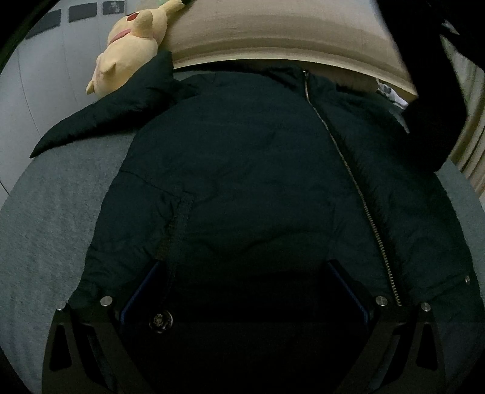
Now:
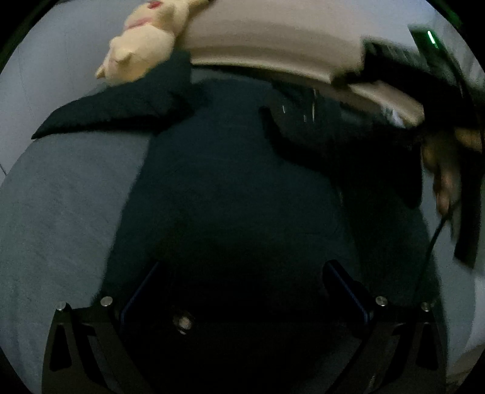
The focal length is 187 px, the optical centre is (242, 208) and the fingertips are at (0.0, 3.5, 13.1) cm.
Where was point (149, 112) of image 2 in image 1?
[129, 108]
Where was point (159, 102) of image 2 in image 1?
[138, 97]
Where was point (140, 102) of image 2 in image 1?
[121, 101]
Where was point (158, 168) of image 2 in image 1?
[144, 162]
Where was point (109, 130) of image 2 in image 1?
[99, 135]
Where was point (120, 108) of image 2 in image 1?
[103, 111]
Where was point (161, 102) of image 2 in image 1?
[140, 97]
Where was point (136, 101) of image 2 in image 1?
[117, 101]
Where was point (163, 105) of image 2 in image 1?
[142, 98]
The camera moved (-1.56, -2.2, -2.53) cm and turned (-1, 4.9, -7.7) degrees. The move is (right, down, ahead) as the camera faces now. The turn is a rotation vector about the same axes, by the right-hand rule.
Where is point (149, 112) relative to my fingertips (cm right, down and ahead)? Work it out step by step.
Match in image 1: (129, 108)
Lens distortion: too large to triangulate
Depth by eye ~ 20.5 cm
Right of the camera ~ -12.5 cm
Down from the camera ~ -13.0 cm
From the fingertips = (right, down, depth) - fingertips = (-12.5, -13.0, 20.5) - (0.0, 3.5, 13.1) = (-12.5, -16.5, 7.4) cm
Between the fingers? no
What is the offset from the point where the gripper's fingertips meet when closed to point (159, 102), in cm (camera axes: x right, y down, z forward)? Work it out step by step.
Match in image 1: (138, 97)
Lens distortion: too large to triangulate
Depth by eye ~ 21.2 cm
Right of the camera ~ -11.7 cm
Down from the camera ~ -14.9 cm
From the fingertips = (right, down, depth) - fingertips = (-11.7, -14.9, 21.2) - (0.0, 3.5, 13.1) = (-11.7, -18.4, 8.1) cm
Between the fingers? no
